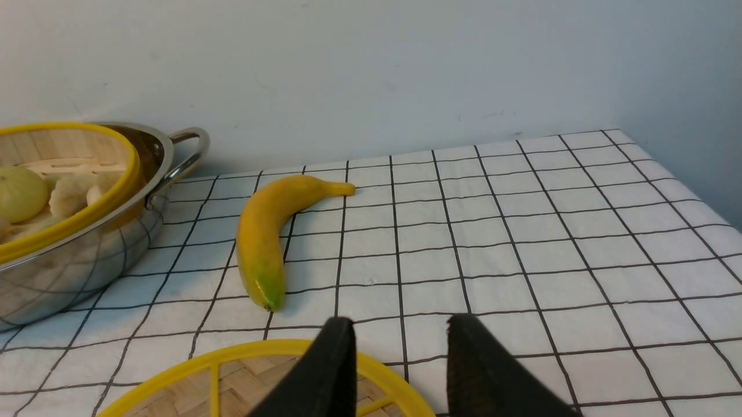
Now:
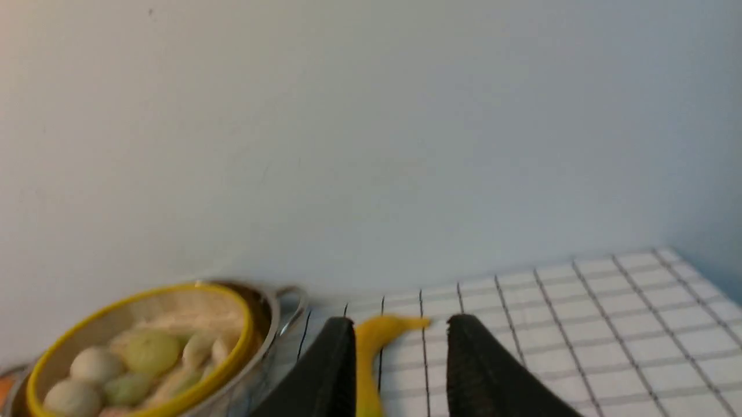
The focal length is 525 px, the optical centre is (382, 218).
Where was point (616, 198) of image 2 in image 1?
[573, 68]
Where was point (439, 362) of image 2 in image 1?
[357, 230]
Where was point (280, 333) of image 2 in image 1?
[170, 177]
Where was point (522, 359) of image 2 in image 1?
[450, 228]
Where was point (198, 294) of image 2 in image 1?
[79, 135]
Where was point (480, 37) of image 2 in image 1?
out of view
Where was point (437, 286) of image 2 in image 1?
[367, 158]
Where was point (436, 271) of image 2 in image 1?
[367, 139]
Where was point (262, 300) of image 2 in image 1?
[154, 146]
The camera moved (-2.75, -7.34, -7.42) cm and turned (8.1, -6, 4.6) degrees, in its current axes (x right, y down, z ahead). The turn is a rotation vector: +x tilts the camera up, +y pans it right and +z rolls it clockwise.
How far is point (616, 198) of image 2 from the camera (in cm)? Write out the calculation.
Same point in image 1: (573, 68)
Lens distortion: small
With the camera's turn undone = (573, 68) rotated by (-8.1, 6, -4.6) degrees = (620, 124)
Shift in y = 124 − 198 = -74 px
Pixels from centre = 124 − 218 = -94 px
Depth = (focal length × move down − pixels from centre × move ahead) / shift = (525 × (-7.34) − (-94) × (-7.42)) / (-74) = (-3853.5 − 697.48) / (-74) = -4550.98 / (-74) = 61.5 cm
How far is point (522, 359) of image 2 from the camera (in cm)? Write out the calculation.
Same point in image 1: (450, 228)
Lens distortion: small
With the camera's turn undone = (450, 228) rotated by (-8.1, 6, -4.6) degrees = (512, 296)
Shift in y = 296 − 359 = -63 px
Pixels from centre = 296 − 218 = 78 px
Depth = (focal length × move down − pixels from centre × move ahead) / shift = (525 × (-7.34) − 78 × (-7.42)) / (-63) = (-3853.5 − (-578.76)) / (-63) = -3274.74 / (-63) = 52.0 cm
